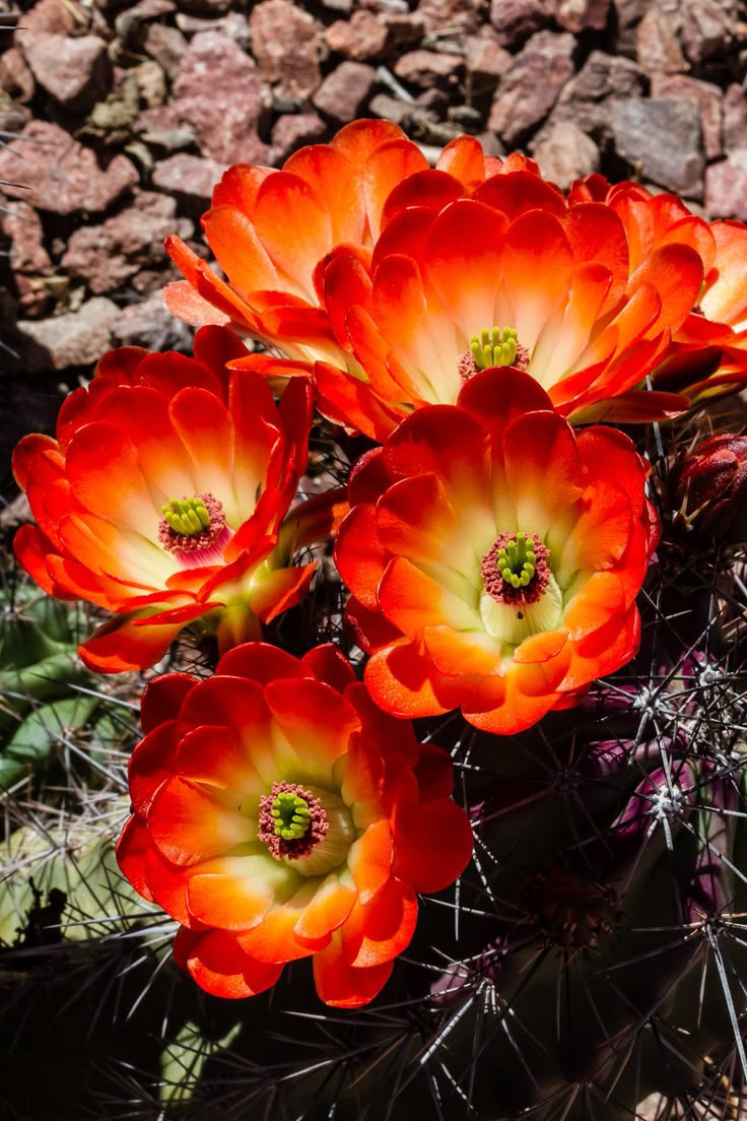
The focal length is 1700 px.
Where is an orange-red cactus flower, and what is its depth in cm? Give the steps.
Location: (500, 300)
Edges: (326, 306), (699, 289)
Size in pixels = sqrt((699 - 326)**2 + (306 - 289)**2) = 373 px
Actual size ~ 5.7 cm
Distance = focal length * actual size / size in pixels = 1700 * 5.7 / 373 = 26.0 cm
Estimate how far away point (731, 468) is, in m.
0.269
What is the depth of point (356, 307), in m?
0.252
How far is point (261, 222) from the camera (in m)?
0.277
